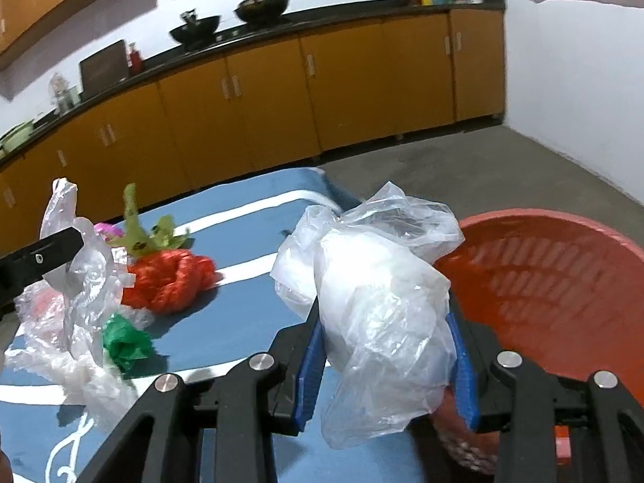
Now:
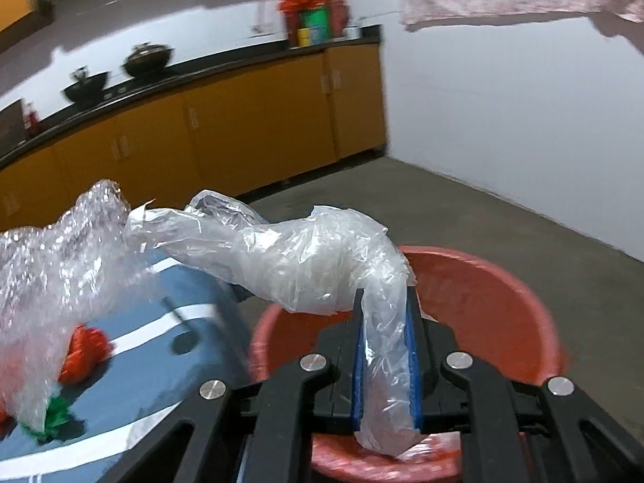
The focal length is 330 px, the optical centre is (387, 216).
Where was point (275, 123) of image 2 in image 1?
[395, 78]
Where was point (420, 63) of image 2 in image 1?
[545, 35]
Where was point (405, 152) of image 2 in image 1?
[522, 123]
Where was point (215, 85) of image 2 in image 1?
[335, 34]
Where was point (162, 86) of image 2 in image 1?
[278, 31]
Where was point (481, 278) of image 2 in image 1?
[621, 256]
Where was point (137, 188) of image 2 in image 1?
[248, 127]
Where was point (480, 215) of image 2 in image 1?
[591, 199]
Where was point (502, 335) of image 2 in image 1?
[632, 319]
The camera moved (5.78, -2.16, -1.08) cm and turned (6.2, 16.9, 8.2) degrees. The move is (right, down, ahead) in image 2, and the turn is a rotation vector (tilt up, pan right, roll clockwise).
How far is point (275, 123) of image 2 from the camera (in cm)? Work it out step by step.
In image 1: (395, 78)
Lens distortion: too large to triangulate
Depth ≈ 162.0 cm
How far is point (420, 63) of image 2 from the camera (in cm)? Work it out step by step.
In image 1: (545, 35)
Lens distortion: too large to triangulate
Depth ≈ 159.7 cm
